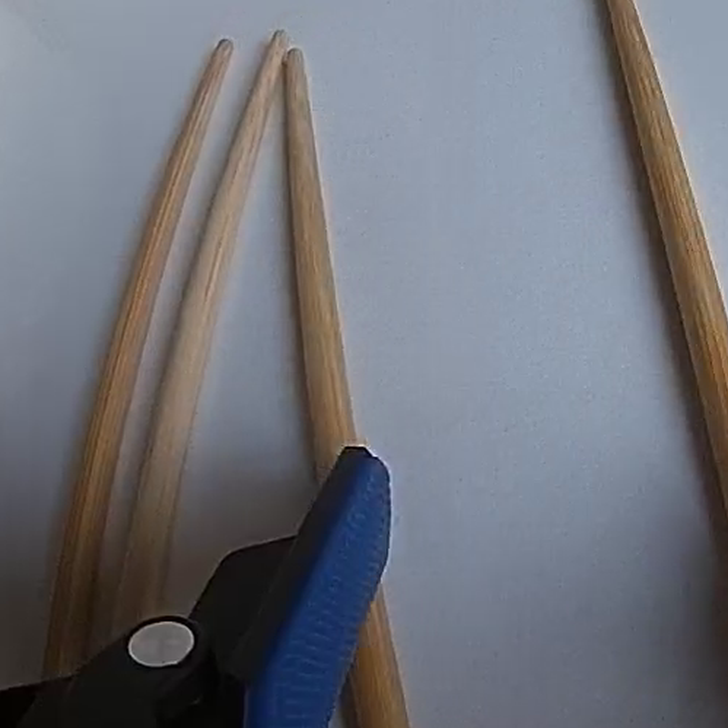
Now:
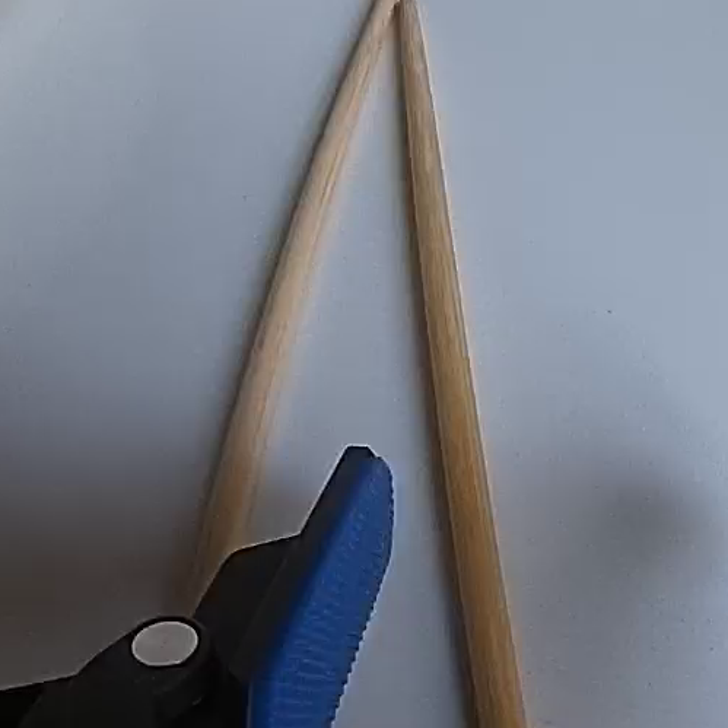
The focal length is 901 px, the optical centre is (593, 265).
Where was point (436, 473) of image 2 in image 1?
hidden
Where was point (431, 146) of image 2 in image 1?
[316, 213]
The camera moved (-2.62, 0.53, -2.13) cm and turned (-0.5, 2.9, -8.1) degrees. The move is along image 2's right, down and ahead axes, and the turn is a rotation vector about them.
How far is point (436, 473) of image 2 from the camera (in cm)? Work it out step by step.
Match in image 1: hidden, so can't triangulate
Estimated depth ≈ 14.9 cm
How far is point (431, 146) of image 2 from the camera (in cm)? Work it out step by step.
Match in image 1: (316, 213)
Lens distortion: too large to triangulate
Estimated depth ≈ 19.0 cm
